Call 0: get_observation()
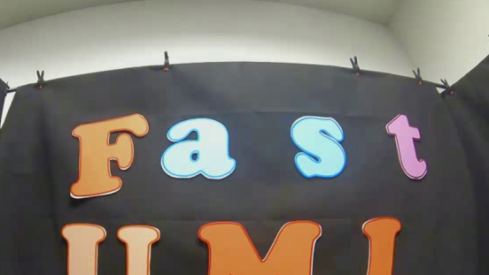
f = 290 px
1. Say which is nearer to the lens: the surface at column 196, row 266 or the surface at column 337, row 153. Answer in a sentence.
The surface at column 196, row 266 is nearer the lens.
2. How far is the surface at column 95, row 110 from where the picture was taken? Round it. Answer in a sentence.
Its depth is about 83 cm.
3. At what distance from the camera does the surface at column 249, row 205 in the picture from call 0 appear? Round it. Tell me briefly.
72 cm from the camera.
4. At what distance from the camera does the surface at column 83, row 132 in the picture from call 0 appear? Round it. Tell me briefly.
79 cm or so.
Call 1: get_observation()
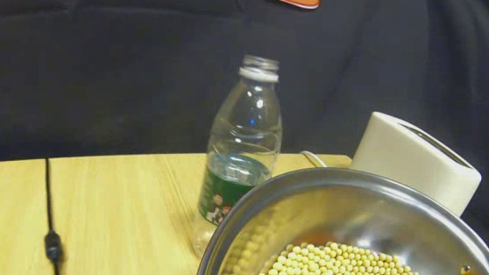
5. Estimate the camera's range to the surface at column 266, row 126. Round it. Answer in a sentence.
The surface at column 266, row 126 sits about 24 cm away.
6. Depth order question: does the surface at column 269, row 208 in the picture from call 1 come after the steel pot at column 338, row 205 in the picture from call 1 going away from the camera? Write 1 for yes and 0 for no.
0
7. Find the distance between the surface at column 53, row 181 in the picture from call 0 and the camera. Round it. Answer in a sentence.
It's 70 cm away.
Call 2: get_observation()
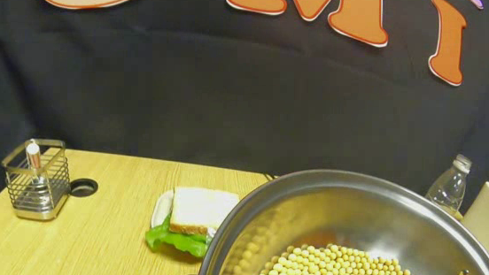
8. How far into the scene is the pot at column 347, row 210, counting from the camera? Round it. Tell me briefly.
23 cm, roughly.
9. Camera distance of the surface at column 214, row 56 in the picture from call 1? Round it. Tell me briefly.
Around 42 cm.
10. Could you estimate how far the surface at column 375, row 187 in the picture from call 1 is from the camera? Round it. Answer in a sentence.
The depth is 24 cm.
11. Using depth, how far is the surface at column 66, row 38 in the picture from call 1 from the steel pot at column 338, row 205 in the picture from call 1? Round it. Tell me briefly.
roughly 40 cm
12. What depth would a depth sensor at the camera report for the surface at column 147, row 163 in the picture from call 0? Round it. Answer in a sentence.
It's 75 cm away.
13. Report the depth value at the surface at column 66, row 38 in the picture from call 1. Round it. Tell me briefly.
Estimated at 32 cm.
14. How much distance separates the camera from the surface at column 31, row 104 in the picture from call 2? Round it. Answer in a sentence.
It's about 51 cm away.
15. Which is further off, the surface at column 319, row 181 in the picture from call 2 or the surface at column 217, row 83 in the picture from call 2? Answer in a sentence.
The surface at column 217, row 83 in the picture from call 2 is more distant.
